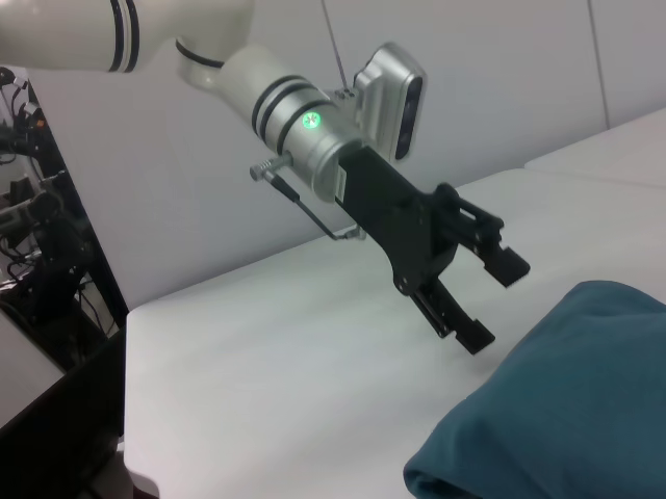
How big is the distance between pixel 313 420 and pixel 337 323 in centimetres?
15.9

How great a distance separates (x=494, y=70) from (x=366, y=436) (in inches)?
28.56

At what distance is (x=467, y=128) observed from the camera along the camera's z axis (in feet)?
3.229

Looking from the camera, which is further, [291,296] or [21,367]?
[21,367]

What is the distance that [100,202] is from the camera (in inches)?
32.87

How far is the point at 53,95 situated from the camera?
79.5cm

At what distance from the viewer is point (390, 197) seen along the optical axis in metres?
0.431

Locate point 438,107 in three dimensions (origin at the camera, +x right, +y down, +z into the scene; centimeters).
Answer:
(15.2, -22.2, 96.8)

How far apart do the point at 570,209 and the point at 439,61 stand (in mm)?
360

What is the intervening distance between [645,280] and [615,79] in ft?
2.085

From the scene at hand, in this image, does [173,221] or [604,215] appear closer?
[604,215]

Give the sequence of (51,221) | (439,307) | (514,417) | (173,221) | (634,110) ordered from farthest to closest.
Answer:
(51,221) → (634,110) → (173,221) → (439,307) → (514,417)

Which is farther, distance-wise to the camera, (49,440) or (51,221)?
(51,221)

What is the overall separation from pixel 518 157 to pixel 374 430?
0.709 m

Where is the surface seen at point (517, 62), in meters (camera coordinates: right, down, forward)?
(0.274, -0.292, 0.978)

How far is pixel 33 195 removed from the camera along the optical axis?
166.0cm

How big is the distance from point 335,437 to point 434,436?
11.4cm

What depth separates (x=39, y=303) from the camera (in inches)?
64.45

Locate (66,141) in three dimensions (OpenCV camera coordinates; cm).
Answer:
(-34.7, -14.1, 80.9)

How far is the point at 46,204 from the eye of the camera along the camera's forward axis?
5.159ft

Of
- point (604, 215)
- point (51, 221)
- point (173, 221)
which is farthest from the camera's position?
point (51, 221)

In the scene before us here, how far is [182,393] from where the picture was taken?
550mm

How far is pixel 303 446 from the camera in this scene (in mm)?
417
